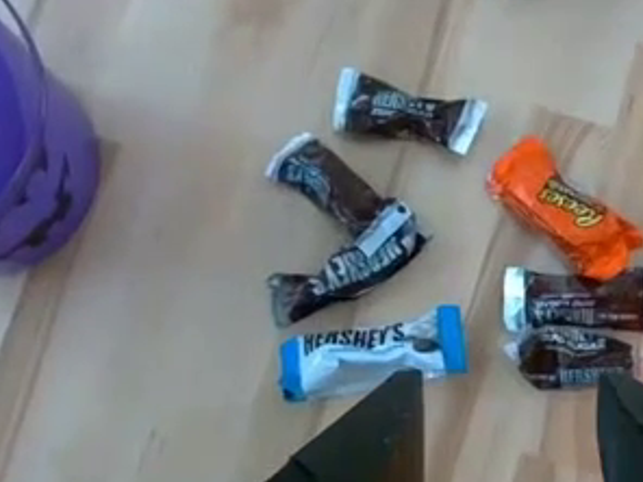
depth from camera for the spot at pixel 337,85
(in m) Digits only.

0.374

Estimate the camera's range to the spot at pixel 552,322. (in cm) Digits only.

32.2

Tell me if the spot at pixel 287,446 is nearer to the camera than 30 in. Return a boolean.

True

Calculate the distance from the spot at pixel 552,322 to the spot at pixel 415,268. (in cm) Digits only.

7.2

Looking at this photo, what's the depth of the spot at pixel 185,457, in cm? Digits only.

35.6

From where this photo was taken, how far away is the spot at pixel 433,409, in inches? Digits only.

13.2

